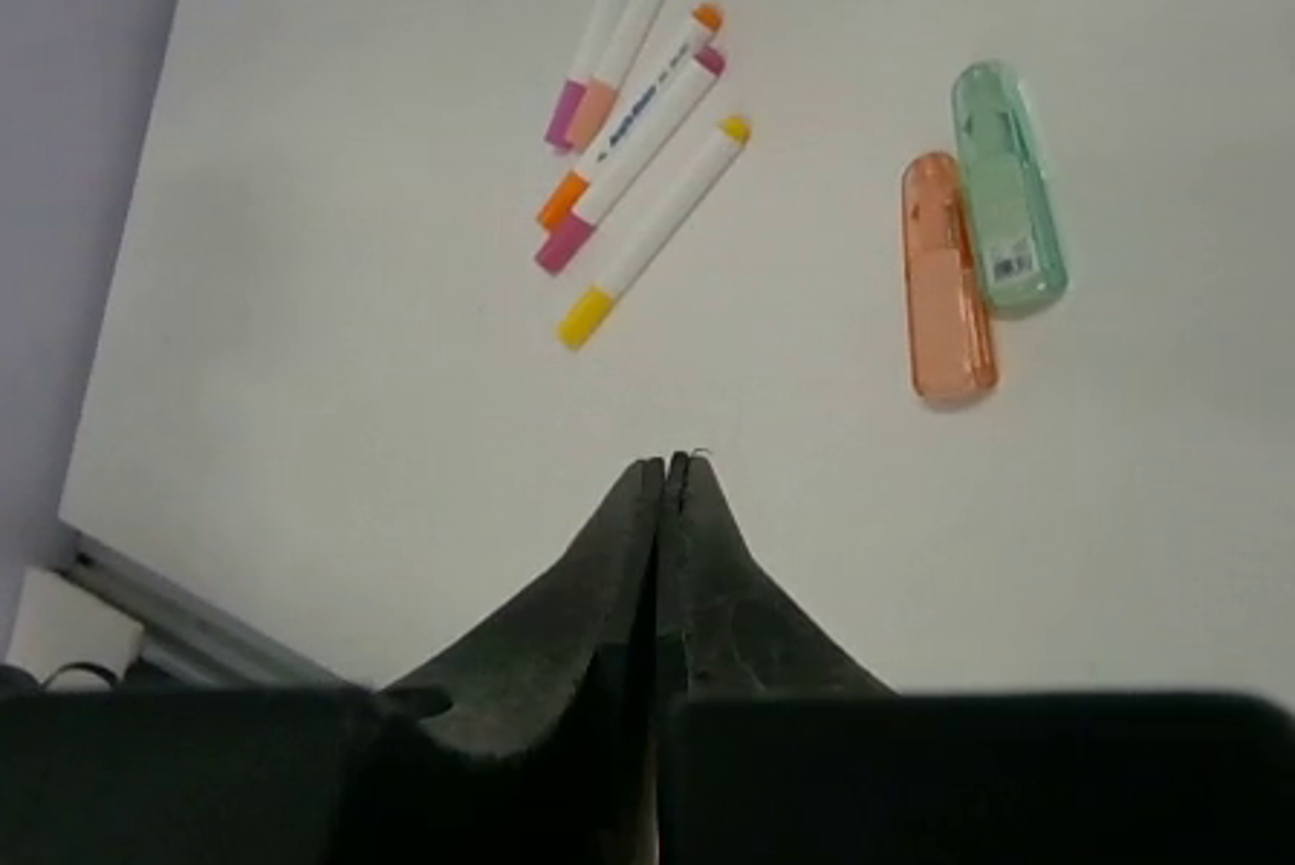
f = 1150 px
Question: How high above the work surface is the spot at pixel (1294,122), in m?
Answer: It's 0.000 m up.

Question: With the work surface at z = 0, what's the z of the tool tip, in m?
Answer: The tips are 0.217 m up.

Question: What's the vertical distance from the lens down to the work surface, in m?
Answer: The camera is at 0.329 m.

